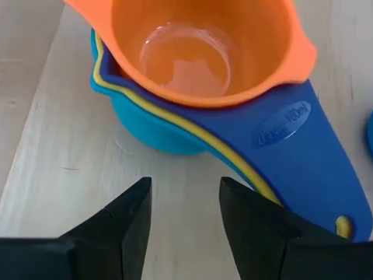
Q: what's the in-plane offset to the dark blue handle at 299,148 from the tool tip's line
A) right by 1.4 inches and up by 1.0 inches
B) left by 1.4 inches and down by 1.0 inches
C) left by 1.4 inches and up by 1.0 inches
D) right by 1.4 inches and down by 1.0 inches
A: A
